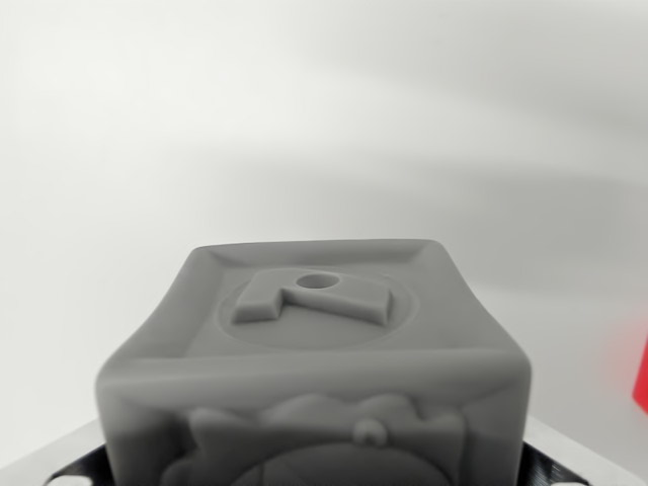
How much distance separates the camera from the spot at (390, 43)? Roughly is fine. Spell it out. Answer: Twenty-three centimetres.
From the camera, how far is the spot at (53, 214)? Roughly is fine. Spell it out. Answer: Twenty-six centimetres.
How far away does the spot at (309, 228) sit from the point where this was shot? Roughly is fine. Spell it out. Answer: Twenty-six centimetres.
Range to the spot at (131, 181)? Roughly is fine. Spell it out. Answer: Twenty-five centimetres.
What's the as-the-crow-flies distance from the spot at (390, 43) to the spot at (309, 228)? Roughly is fine. Spell it out. Answer: Nine centimetres.
Find the real distance, not the image one, between the spot at (53, 214) and the spot at (131, 181). Roughly is fine. Spell it out. Answer: Four centimetres.
